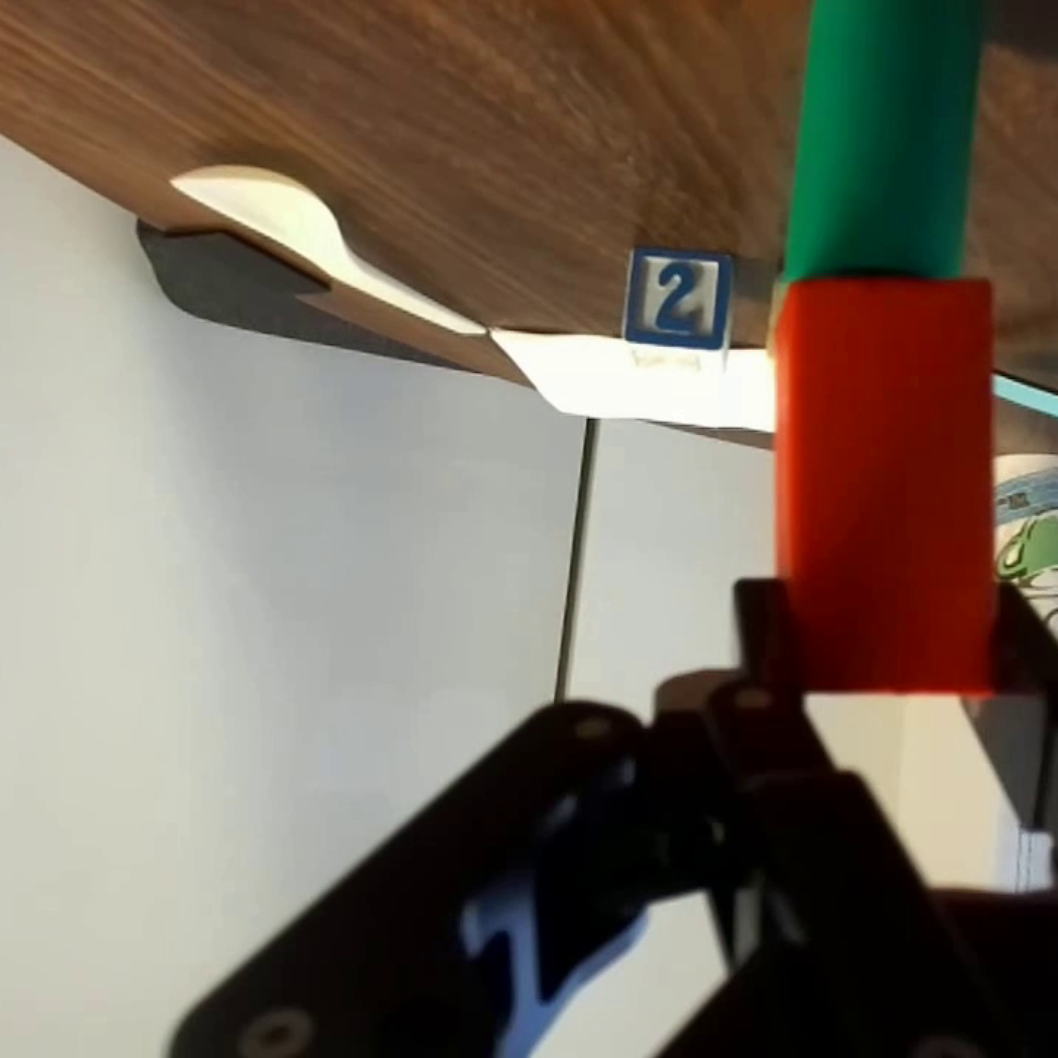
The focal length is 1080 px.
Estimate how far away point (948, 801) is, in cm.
170.6
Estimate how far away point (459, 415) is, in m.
1.678
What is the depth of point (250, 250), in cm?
35.1
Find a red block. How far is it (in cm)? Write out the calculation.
Position in the image: (883, 340)
Opposite edges: (882, 277), (886, 690)
Size in pixels = √((886 - 882)² + (690 - 277)²) = 413 px
True size ≈ 6.0 cm
Depth = focal length × true size / size in pixels = 1080 × 6.0 / 413 = 15.7 cm
